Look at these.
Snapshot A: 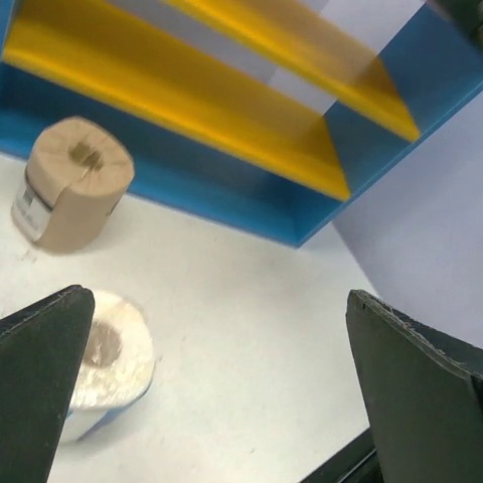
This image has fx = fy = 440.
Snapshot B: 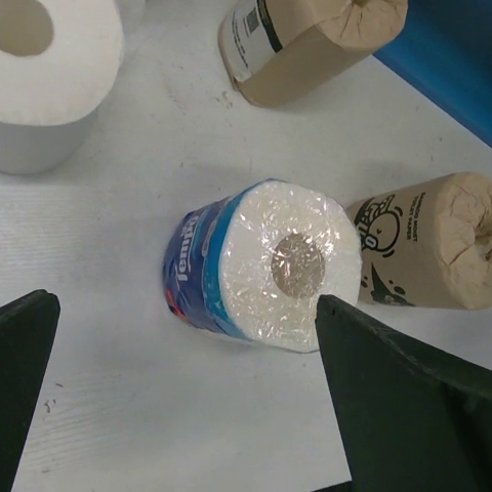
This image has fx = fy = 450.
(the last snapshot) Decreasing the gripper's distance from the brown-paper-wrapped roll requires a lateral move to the right.
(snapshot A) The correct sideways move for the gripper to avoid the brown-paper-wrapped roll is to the right.
